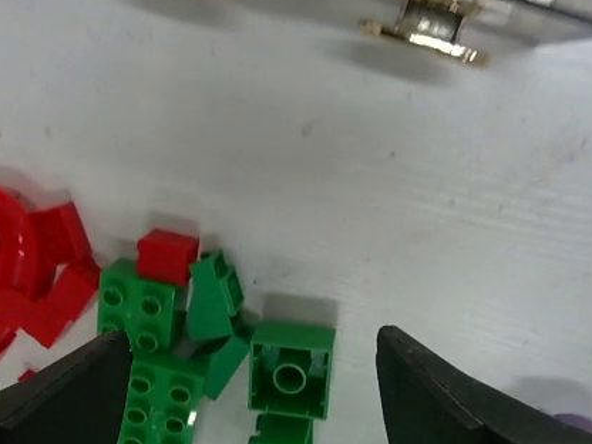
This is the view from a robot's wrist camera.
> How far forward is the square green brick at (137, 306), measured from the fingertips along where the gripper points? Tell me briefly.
51 millimeters ahead.
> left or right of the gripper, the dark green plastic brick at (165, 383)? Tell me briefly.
Pretty sure it's left.
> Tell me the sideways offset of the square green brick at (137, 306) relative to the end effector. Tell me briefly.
Probably 48 millimeters left.
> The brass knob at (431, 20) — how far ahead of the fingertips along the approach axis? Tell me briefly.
Around 73 millimeters to go.
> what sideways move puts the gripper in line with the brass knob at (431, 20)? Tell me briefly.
For the brass knob at (431, 20): 51 millimeters right.
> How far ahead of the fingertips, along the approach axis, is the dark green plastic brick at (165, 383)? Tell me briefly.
About 27 millimeters, forward only.
